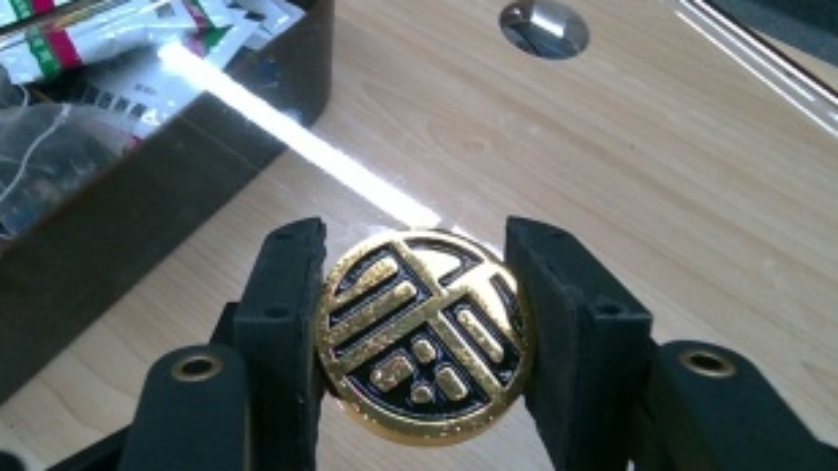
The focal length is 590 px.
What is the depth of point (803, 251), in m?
0.258
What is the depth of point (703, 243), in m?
0.256
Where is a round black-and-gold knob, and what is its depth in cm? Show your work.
Pixel: (423, 333)
Edge pixels: (388, 235), (456, 439)
Apparent size = √((456 - 388)² + (439 - 235)²) = 215 px
True size ≈ 3.2 cm
Depth = focal length × true size / apparent size = 590 × 3.2 / 215 = 8.8 cm
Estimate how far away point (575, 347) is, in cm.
7.3
